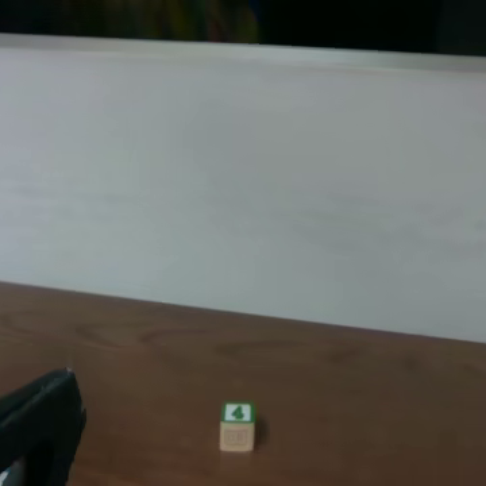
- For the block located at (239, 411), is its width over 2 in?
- no
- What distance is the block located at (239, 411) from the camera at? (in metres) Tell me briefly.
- Seen from the camera, the block located at (239, 411) lies at a depth of 0.396 m.
